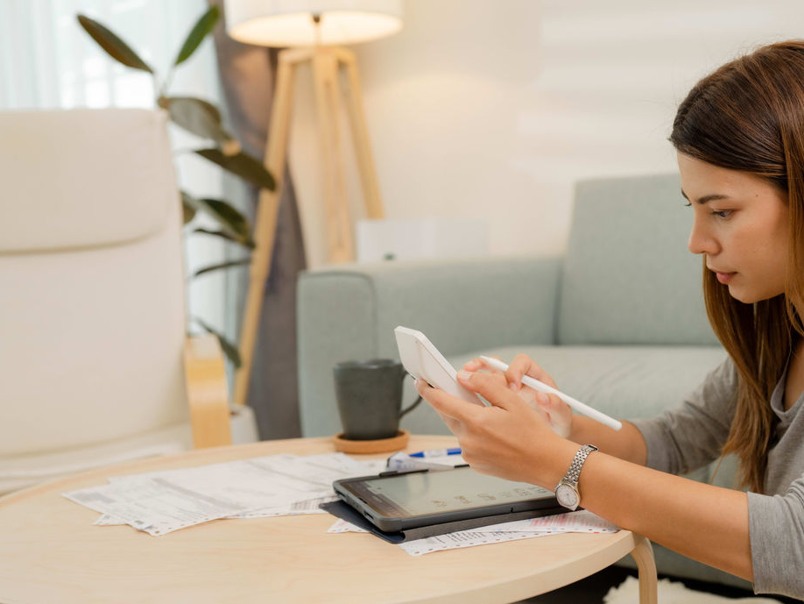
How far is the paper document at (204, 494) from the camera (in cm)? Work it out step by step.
Edge pixels: (83, 506), (385, 462)
Real size ~ 32.2 cm
Apparent size = sqrt((385 - 83)**2 + (506 - 462)**2) = 305 px
Focal length ~ 840 px
Distance = focal length * real size / apparent size = 840 * 32.2 / 305 = 88.7 cm
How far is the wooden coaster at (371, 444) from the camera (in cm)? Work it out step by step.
Edge pixels: (333, 445), (408, 440)
Real size ~ 9.6 cm
Apparent size = sqrt((408 - 333)**2 + (445 - 440)**2) = 75 px
Distance = focal length * real size / apparent size = 840 * 9.6 / 75 = 107.5 cm
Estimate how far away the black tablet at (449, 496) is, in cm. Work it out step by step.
Edge pixels: (334, 483), (564, 511)
Real size ~ 21.7 cm
Apparent size = sqrt((564 - 334)**2 + (511 - 483)**2) = 232 px
Distance = focal length * real size / apparent size = 840 * 21.7 / 232 = 78.6 cm
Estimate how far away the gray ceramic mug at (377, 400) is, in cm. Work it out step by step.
Edge pixels: (336, 400), (422, 400)
Real size ~ 10.9 cm
Apparent size = 422 - 336 = 86 px
Distance = focal length * real size / apparent size = 840 * 10.9 / 86 = 106.5 cm
